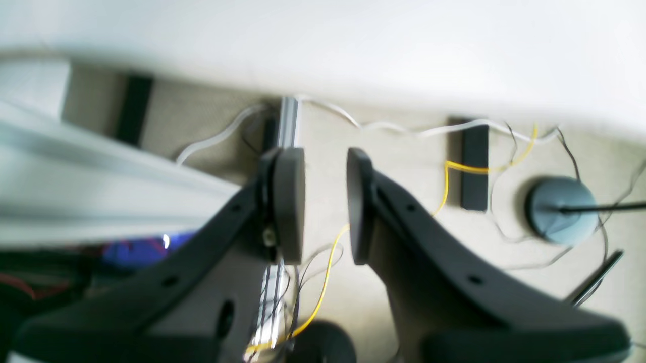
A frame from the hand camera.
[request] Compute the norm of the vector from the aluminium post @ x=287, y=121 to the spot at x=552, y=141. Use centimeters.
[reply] 91.4
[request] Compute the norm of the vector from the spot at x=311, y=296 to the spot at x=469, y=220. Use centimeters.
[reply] 56.6
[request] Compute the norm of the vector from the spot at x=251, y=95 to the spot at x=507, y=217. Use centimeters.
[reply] 95.1
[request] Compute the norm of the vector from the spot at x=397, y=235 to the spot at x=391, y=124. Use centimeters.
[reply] 92.0
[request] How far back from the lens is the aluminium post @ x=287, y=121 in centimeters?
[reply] 86.8
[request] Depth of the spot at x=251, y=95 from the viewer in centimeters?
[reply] 95.6
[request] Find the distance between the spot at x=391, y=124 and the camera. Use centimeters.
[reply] 94.5
